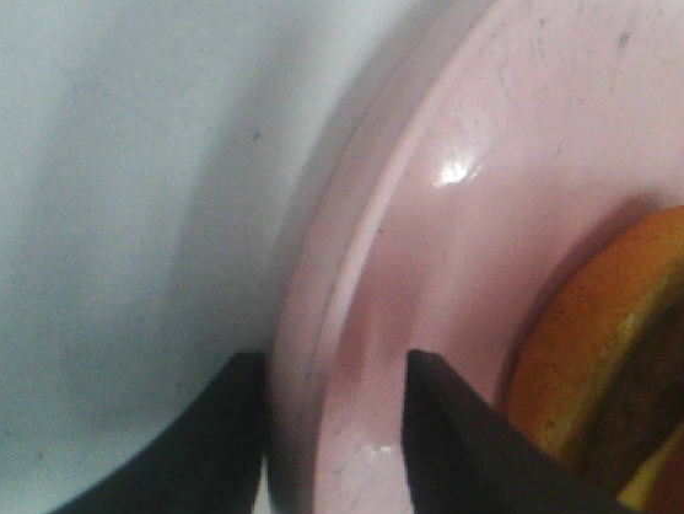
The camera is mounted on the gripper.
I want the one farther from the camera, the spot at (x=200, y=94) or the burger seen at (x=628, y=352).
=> burger seen at (x=628, y=352)
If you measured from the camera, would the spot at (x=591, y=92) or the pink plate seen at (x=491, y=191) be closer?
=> pink plate seen at (x=491, y=191)
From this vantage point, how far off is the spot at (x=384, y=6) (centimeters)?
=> 12
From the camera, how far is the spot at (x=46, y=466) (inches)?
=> 4
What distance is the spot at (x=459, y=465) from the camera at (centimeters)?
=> 8
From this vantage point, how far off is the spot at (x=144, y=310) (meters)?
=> 0.11
